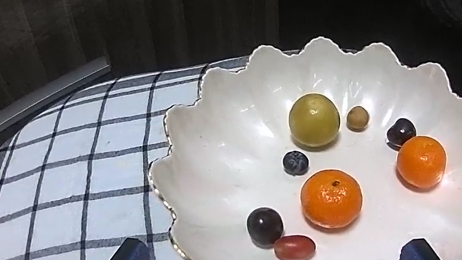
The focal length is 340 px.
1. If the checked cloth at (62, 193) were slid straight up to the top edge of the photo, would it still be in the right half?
No
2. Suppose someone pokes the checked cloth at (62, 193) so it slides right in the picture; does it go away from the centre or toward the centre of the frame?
Toward the centre
